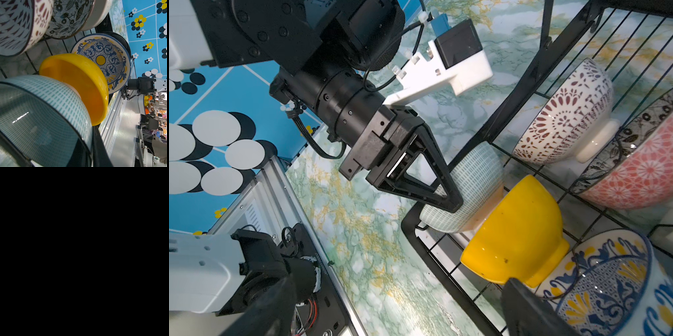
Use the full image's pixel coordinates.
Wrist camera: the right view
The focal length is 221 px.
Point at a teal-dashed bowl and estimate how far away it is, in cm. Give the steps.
Location: (467, 180)
Edge pixels: (441, 231), (498, 156)
Apparent size = √((498 − 441)² + (231 − 156)²) = 94 px
Real size ≈ 9.4 cm
Depth = focal length × real size ÷ apparent size = 221 × 9.4 ÷ 94 = 22.1 cm
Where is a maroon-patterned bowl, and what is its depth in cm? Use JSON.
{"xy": [567, 114], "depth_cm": 20.0}
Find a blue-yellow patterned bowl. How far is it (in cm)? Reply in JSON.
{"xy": [610, 296], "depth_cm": 19.6}
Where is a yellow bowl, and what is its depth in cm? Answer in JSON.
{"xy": [515, 232], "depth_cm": 18.8}
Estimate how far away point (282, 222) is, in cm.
45.0
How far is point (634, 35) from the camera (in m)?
0.297
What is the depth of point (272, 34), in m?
0.155
